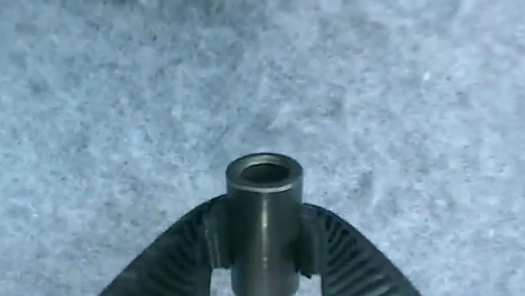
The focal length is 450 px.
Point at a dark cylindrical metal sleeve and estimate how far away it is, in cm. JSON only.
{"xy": [275, 234], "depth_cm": 11.0}
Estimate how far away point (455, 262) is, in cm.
15.9
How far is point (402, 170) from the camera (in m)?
0.153
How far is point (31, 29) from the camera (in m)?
0.139
